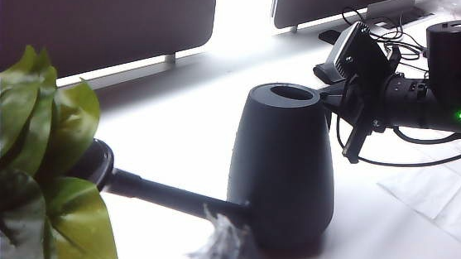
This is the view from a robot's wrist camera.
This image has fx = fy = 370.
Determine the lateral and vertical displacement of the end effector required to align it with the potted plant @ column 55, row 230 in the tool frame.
93 millimeters left / 65 millimeters down
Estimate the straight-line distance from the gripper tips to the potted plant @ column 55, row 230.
About 128 millimeters
